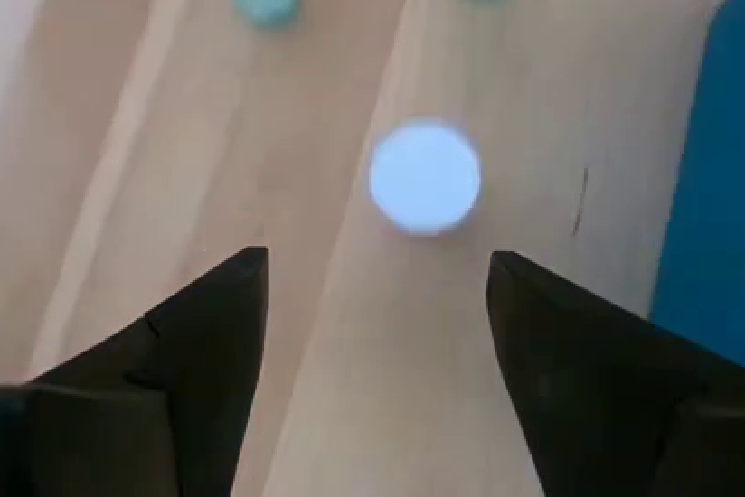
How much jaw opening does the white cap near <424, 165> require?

About 3.1 centimeters

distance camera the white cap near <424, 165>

About 16.6 centimeters

